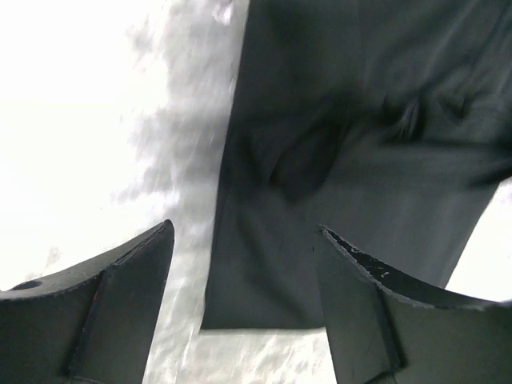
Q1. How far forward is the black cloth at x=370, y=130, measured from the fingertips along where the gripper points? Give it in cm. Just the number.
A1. 8.9

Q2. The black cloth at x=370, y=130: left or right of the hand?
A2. right

